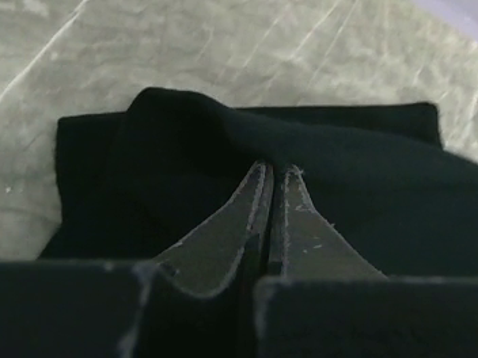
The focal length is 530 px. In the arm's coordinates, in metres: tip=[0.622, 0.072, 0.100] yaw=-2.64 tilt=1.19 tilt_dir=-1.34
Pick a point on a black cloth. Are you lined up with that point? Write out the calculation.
Black cloth: pixel (145, 170)
Where the gripper would land, going straight down: (178, 190)
Gap right in the image ≈ -0.013 m
Gap up in the image ≈ 0.008 m
Image right, in the arm's axes = (cos(yaw), sin(yaw)) = (cos(-2.64), sin(-2.64)) = (-0.877, -0.481)
Image up, in the arm's axes = (-sin(yaw), cos(yaw)) = (0.481, -0.877)
Move = gap right × image right + gap up × image up = -0.013 × (-0.877, -0.481) + 0.008 × (0.481, -0.877) = (0.015, -0.001) m
Target = tip + move = (0.622, 0.072) + (0.015, -0.001) = (0.637, 0.071) m
Distance to move = √(0.015² + (-0.001)²) = 0.015 m
Lined up (within 0.02 m)? 0.015 < 0.02, so yes
